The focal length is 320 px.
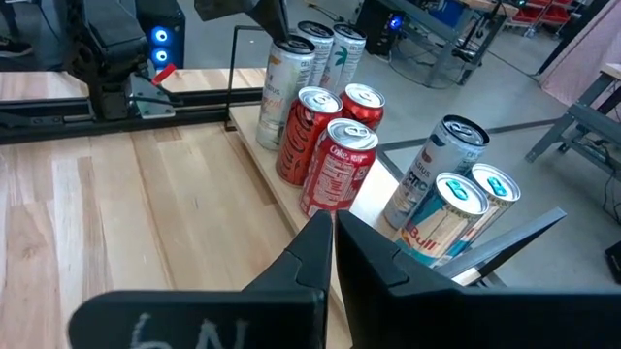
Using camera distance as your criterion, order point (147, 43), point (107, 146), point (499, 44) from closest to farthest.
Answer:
point (147, 43)
point (107, 146)
point (499, 44)

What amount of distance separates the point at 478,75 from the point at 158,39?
353.2 centimetres

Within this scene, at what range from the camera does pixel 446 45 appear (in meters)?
2.941

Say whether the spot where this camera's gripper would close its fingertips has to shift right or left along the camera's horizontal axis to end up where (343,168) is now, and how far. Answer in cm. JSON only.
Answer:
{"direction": "right", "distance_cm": 2.7}

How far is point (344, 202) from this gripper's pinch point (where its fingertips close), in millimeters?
258

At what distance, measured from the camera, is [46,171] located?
1.325 ft

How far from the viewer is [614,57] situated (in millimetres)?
3276

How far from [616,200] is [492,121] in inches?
42.04

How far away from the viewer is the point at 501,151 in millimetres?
2505

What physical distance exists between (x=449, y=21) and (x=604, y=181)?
192.3cm

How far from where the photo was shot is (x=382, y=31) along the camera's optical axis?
3228 mm

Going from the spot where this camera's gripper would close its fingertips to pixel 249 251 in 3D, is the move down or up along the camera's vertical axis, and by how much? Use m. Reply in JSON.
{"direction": "down", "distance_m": 0.081}

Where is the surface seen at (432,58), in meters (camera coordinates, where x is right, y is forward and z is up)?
(1.319, 3.338, 1.201)

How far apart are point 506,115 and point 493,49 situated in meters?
2.022

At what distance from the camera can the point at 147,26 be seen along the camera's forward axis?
167.2cm

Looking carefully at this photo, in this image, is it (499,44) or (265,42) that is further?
(499,44)

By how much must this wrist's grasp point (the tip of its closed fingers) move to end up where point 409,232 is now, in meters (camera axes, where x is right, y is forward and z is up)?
(0.093, 0.213, -0.043)

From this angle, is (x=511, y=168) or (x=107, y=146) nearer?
(x=107, y=146)

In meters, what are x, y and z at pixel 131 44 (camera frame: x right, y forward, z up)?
(-0.231, 0.410, 0.167)

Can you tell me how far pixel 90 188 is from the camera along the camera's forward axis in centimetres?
40.2

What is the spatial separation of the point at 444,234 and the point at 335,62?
307mm

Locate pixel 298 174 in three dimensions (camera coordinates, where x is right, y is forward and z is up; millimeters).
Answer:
(-13, 411, -4)

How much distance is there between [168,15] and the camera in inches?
65.72

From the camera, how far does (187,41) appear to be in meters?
2.525

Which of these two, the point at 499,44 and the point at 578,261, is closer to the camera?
the point at 578,261

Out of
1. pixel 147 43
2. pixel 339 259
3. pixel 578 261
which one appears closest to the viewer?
pixel 339 259
